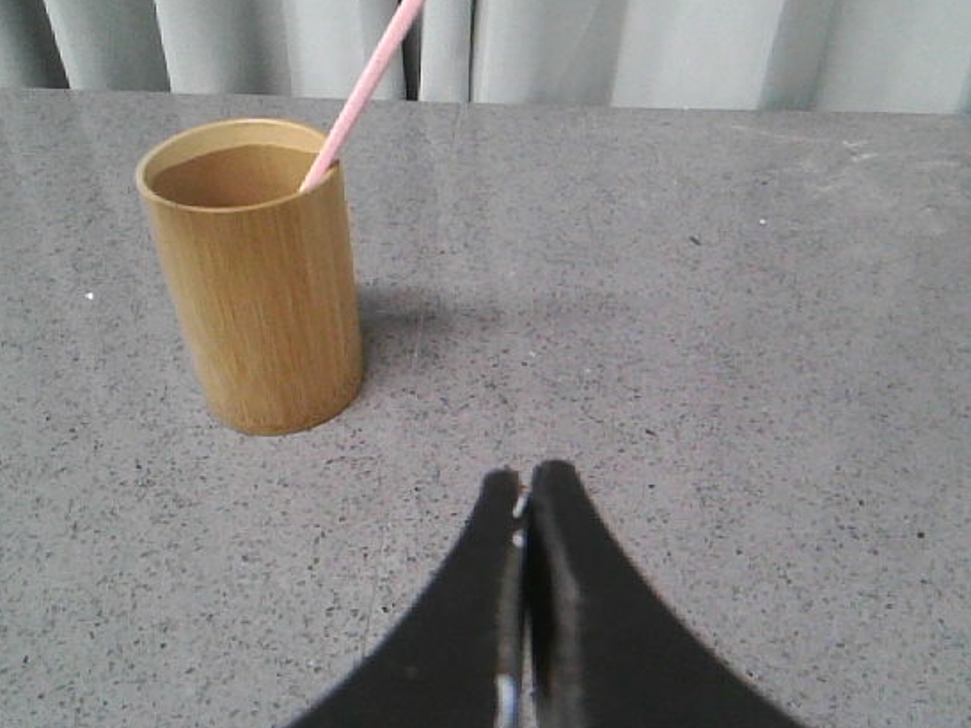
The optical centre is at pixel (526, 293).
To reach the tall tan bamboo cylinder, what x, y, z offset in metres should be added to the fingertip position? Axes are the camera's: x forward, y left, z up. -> (0.236, 0.113, 0.048)
